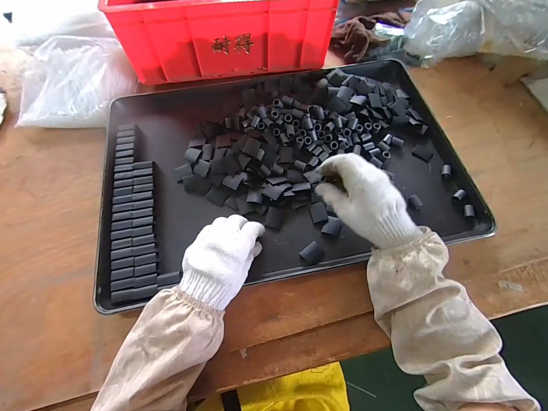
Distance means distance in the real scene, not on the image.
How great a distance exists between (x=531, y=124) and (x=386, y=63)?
1.027 ft

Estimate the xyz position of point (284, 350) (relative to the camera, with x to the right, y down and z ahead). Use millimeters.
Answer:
(15, 199, 357)

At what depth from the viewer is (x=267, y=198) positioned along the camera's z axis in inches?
16.71

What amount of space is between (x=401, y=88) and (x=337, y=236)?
0.367 metres

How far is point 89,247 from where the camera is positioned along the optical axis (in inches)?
16.12

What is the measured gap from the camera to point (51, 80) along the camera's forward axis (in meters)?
0.495

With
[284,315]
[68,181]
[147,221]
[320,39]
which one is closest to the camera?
[284,315]

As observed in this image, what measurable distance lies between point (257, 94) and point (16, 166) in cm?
45.9

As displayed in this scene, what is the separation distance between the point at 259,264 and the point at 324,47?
45.5 cm

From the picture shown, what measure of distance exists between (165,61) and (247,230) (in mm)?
386

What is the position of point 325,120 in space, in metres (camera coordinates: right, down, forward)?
(0.095, -0.157, 0.481)

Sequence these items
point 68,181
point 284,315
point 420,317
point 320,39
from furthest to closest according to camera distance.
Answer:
point 320,39 → point 68,181 → point 284,315 → point 420,317

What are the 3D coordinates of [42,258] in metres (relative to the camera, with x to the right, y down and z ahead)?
(-0.353, 0.081, 0.396)

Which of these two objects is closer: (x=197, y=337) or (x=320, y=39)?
(x=197, y=337)

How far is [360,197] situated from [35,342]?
18.30 inches

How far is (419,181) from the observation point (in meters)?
0.452

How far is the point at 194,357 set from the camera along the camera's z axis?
0.911ft

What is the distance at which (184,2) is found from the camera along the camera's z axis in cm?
41.8

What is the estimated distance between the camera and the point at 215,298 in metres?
0.305

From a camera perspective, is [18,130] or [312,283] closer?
[312,283]

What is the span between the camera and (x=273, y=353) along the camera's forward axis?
35.7cm

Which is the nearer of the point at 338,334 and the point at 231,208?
the point at 338,334

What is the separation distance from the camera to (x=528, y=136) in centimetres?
50.5
